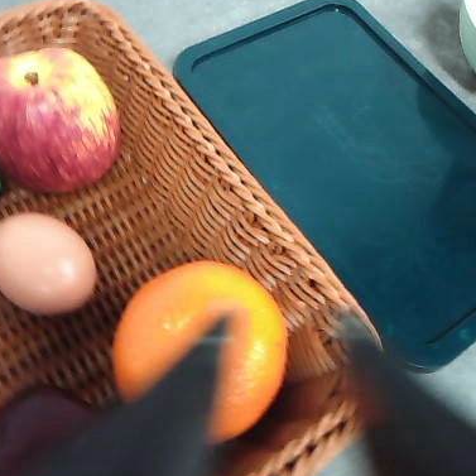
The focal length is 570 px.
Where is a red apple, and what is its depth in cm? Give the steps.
Position in the image: (44, 116)
Opposite edges: (31, 52), (62, 190)
Apparent size = √((62 − 31)² + (190 − 52)²) = 141 px
True size ≈ 7.4 cm
Distance = focal length × true size ÷ apparent size = 570 × 7.4 ÷ 141 = 29.9 cm
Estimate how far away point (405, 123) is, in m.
0.402
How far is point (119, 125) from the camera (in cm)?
32.1
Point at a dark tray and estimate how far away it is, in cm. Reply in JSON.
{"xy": [441, 227], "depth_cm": 35.9}
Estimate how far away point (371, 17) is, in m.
0.452
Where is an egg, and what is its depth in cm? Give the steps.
Position in the image: (39, 261)
Opposite edges: (0, 223), (81, 304)
Apparent size = √((81 − 0)² + (304 − 223)²) = 115 px
True size ≈ 5.6 cm
Distance = focal length × true size ÷ apparent size = 570 × 5.6 ÷ 115 = 27.8 cm
